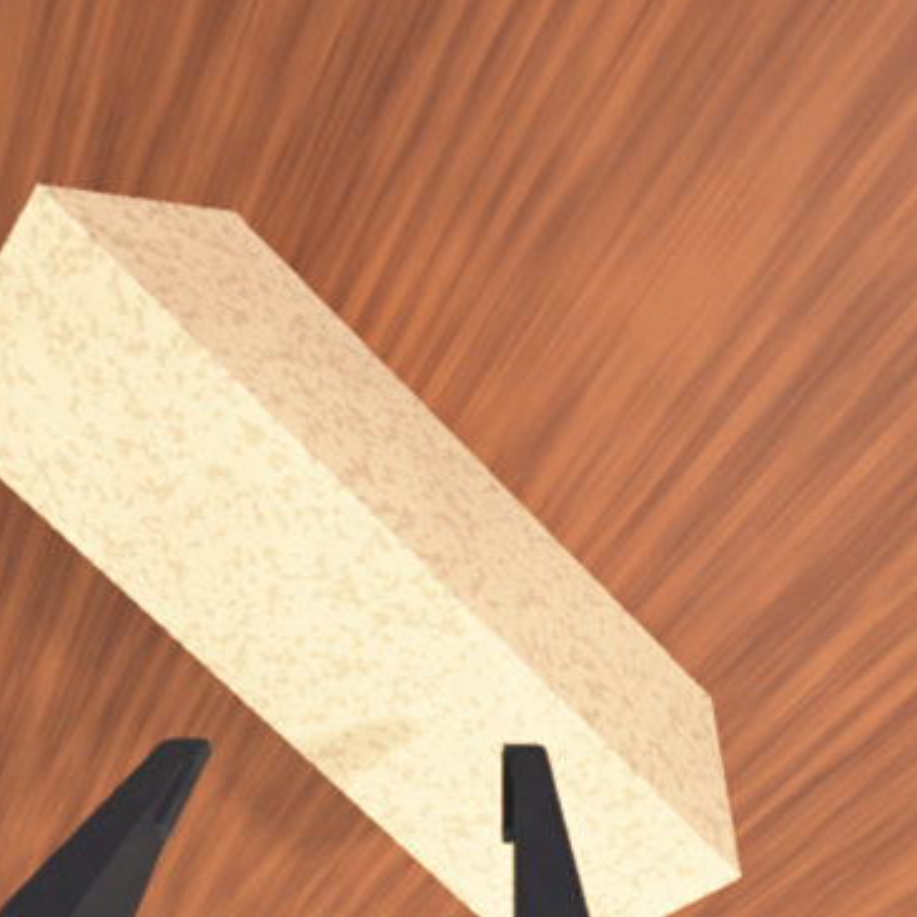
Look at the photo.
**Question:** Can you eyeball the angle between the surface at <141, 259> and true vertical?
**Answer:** Approx. 0 deg.

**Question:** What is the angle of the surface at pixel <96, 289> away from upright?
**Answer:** Approx. 90 deg.

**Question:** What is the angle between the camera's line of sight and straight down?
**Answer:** Approx. 22 deg.

